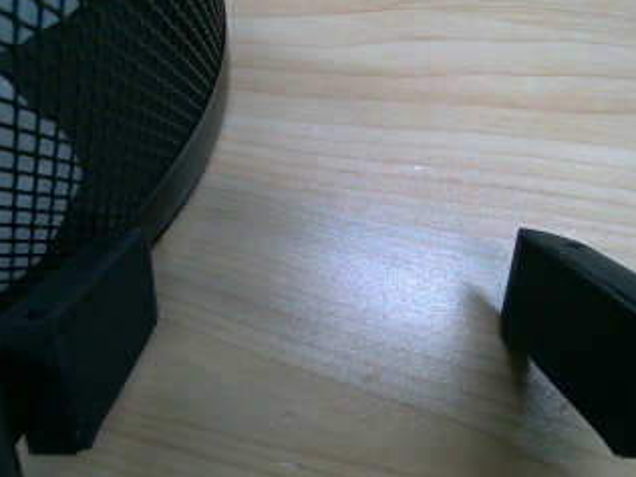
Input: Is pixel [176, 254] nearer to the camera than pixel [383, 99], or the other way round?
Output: pixel [176, 254]
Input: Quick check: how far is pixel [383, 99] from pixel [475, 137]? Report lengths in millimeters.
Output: 29
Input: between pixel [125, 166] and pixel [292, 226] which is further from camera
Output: pixel [292, 226]
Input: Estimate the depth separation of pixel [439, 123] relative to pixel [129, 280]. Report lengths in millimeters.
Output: 53
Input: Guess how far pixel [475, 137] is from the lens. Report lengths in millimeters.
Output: 129
